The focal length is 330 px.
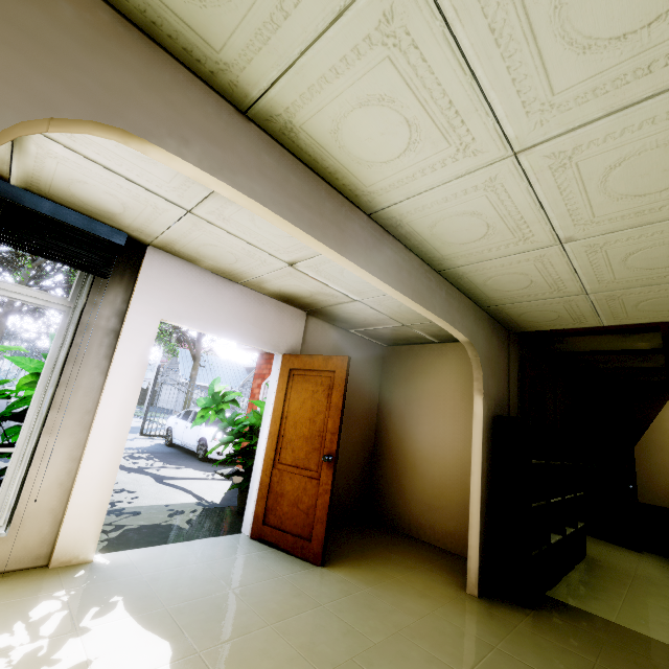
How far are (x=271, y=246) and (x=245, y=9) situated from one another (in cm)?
174

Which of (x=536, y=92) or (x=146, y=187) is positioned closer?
(x=536, y=92)

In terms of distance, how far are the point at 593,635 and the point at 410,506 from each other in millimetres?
2275

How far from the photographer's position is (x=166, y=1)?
1251mm

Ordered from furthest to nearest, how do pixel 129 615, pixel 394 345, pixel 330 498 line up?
1. pixel 394 345
2. pixel 330 498
3. pixel 129 615

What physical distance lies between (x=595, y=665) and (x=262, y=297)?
14.0ft

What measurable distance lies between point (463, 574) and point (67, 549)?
12.2ft

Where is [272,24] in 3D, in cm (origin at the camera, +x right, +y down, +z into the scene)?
(-24, -118, 128)

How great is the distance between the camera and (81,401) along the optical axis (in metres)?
2.80

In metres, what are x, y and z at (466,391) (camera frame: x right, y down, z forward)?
(1.84, 0.79, 4.64)

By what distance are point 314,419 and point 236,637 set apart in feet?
6.43

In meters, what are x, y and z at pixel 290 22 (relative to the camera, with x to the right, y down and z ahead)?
(-0.17, -1.18, 1.26)

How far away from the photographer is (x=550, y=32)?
118 cm

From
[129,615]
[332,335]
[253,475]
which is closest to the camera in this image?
[129,615]

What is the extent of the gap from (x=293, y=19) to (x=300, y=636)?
3296mm

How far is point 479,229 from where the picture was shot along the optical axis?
233 cm

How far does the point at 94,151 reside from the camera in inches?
80.5

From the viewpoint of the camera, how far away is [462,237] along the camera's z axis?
96.7 inches

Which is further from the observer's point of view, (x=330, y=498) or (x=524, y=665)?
(x=330, y=498)

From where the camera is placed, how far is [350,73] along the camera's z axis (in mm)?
1414

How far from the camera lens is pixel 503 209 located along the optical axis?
210 cm

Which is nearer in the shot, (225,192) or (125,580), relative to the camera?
(225,192)

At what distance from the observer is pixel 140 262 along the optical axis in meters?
3.21
